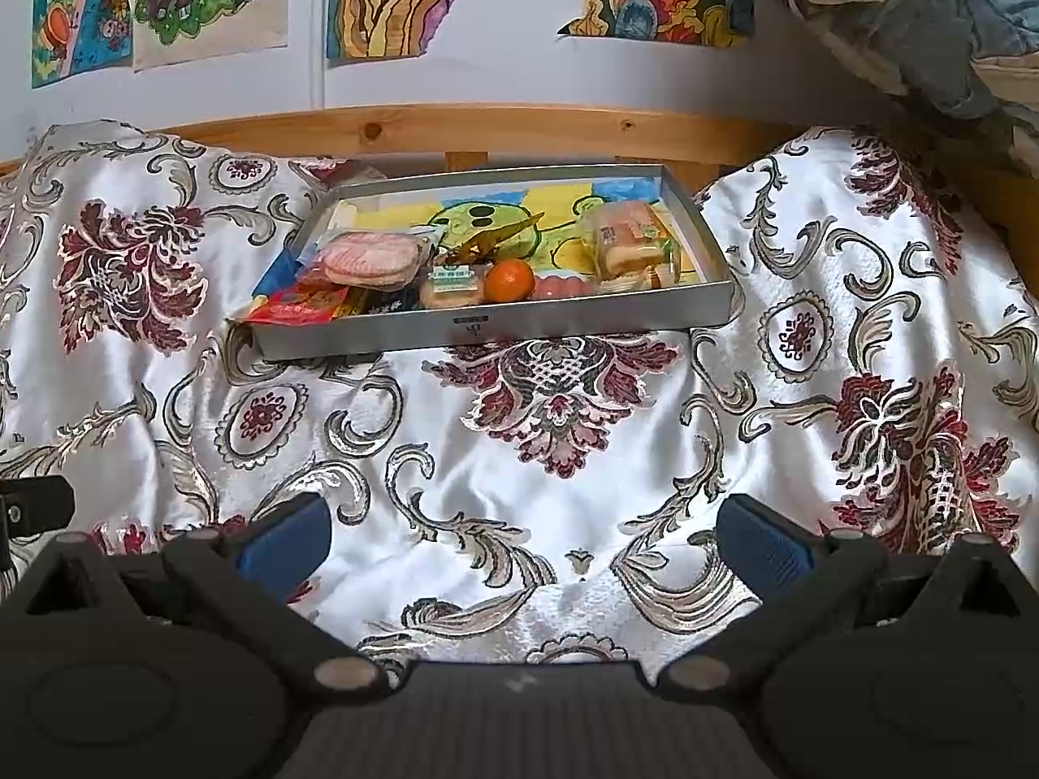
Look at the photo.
how long is the pink wrapped pastry at (368, 261) actually, not in the image 8.0 cm.
Please report the distance between the lens and the red snack packet at (303, 305). 42.5 cm.
Guess how far the grey metal tray at (599, 313) is from the lens. 40.8 cm.
Who's farther from the camera here, the tangerine at (510, 281) or the wooden rail at (518, 131)? The wooden rail.
